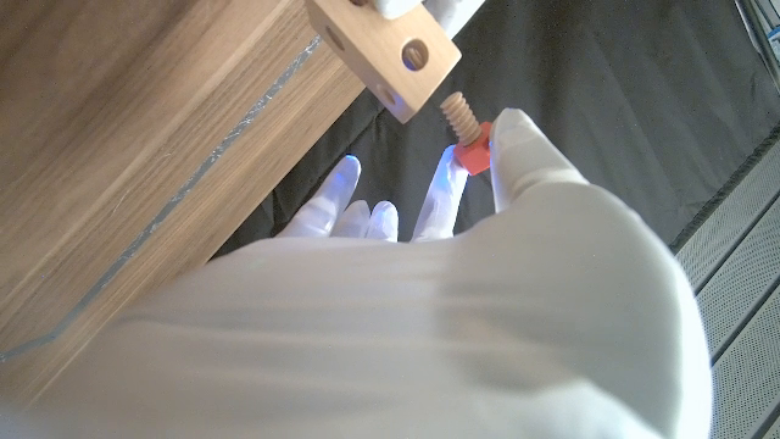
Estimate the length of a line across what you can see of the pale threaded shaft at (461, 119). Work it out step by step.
True size ≈ 2.2 cm
Opposite edges: (449, 97), (473, 140)
Size in the image = √((473 - 449)² + (140 - 97)²) = 49 px
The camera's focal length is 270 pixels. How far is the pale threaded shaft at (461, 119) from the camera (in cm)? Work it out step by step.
Depth = focal length · true size / size in the image = 270 · 2.2 / 49 = 12.1 cm
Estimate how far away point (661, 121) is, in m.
0.66
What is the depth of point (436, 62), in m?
0.11
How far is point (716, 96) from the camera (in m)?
0.68
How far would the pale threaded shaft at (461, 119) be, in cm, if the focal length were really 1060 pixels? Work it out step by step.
Depth = focal length · true size / size in the image = 1060 · 2.2 / 49 = 47.6 cm
